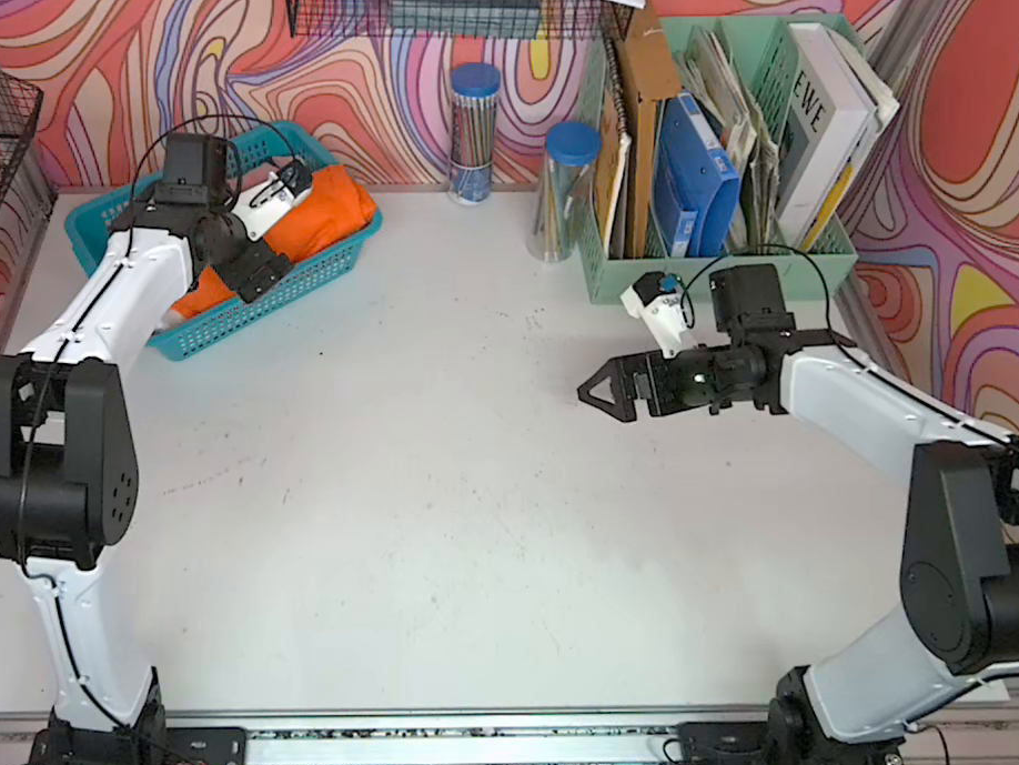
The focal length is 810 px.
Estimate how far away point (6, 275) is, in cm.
116.3
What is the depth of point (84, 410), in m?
0.51
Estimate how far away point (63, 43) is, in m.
1.07
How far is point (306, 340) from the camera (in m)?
1.06
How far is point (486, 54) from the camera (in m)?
1.10
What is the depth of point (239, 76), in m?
1.11
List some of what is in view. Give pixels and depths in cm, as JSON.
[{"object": "blue folder", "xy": [698, 185], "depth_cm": 97.2}, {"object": "brown cardboard folder", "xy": [647, 56], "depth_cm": 90.3}]
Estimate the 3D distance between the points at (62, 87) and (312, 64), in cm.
34.7
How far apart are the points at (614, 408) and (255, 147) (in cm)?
63.2
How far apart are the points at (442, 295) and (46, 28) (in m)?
0.62
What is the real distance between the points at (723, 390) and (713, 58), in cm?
45.1
